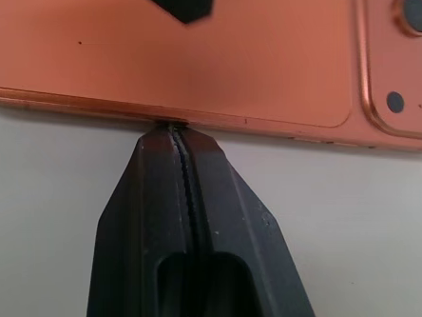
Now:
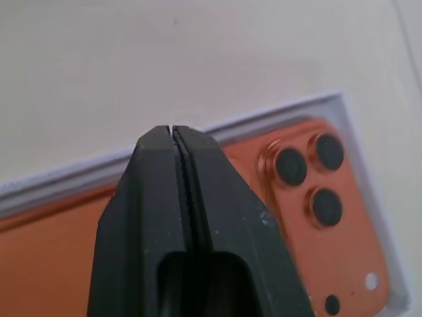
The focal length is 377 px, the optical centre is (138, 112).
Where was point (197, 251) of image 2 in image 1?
on the gripper
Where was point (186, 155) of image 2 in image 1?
on the gripper
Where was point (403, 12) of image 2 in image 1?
out of view
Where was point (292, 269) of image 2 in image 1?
on the gripper
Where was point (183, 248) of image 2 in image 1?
on the gripper
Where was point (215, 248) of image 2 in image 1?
on the gripper
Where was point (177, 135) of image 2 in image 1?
on the gripper
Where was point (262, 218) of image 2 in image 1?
on the gripper
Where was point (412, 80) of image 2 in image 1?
out of view
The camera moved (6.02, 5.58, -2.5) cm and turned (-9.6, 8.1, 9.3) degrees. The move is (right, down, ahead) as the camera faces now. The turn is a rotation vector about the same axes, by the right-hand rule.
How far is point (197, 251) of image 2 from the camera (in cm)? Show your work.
Same point in image 1: it moves with the camera, so can't triangulate
Depth ≈ 6.0 cm
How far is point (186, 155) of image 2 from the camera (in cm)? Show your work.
Same point in image 1: it moves with the camera, so can't triangulate
Depth ≈ 7.7 cm
